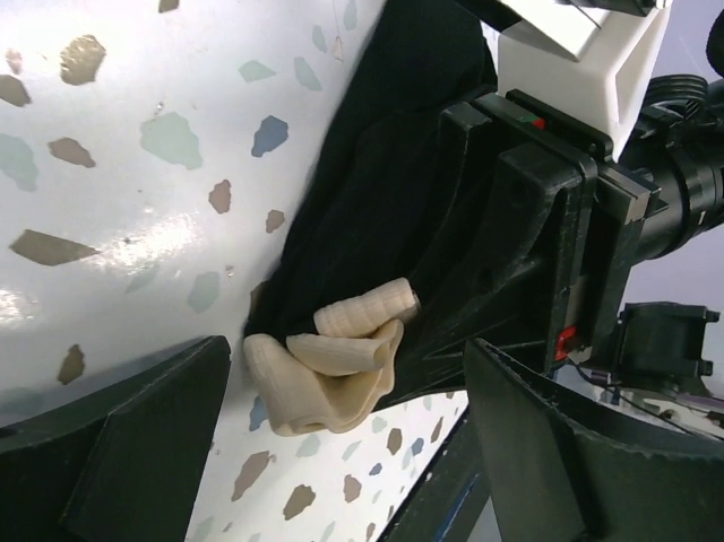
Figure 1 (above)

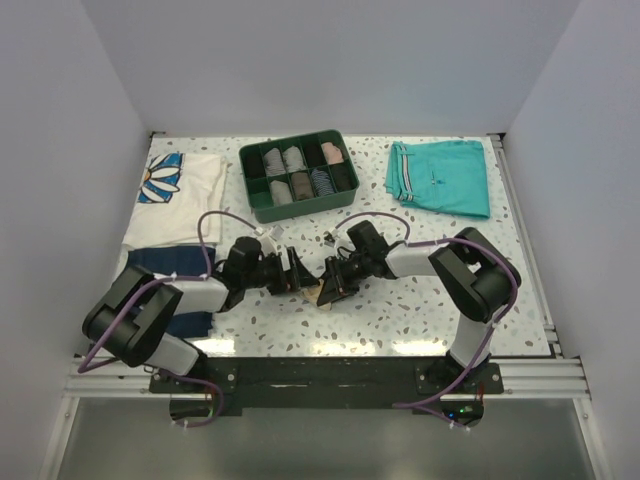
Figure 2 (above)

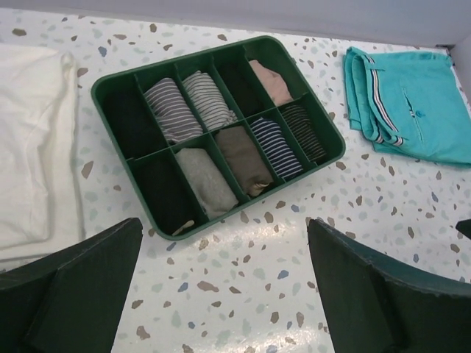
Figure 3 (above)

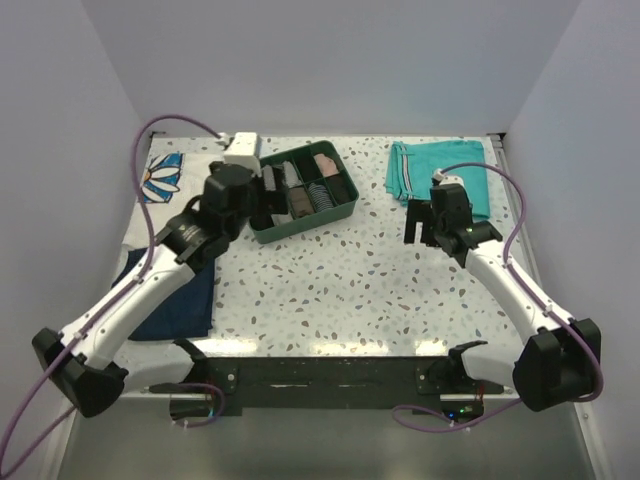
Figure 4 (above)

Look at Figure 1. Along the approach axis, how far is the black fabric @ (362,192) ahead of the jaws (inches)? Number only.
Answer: 2.7
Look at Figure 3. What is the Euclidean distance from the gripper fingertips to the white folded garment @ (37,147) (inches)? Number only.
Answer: 13.9
